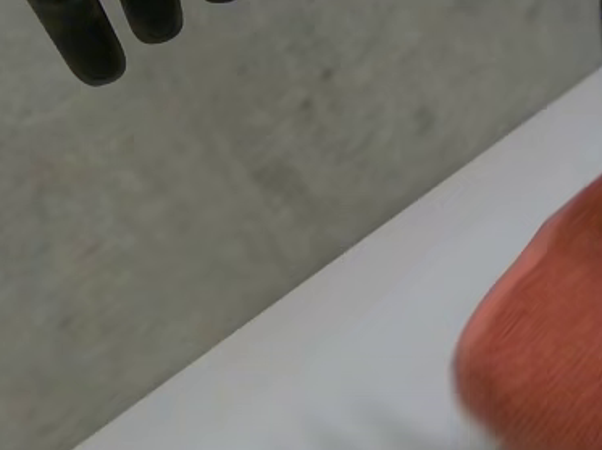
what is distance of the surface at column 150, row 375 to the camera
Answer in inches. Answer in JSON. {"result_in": 24.2}
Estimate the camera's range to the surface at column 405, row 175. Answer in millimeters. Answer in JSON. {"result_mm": 698}
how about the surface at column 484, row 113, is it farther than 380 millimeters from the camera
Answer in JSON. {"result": true}
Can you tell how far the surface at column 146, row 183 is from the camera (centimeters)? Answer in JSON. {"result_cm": 60.7}
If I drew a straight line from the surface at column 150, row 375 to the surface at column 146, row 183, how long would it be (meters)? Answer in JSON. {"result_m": 0.183}
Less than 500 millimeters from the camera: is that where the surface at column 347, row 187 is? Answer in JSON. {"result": false}
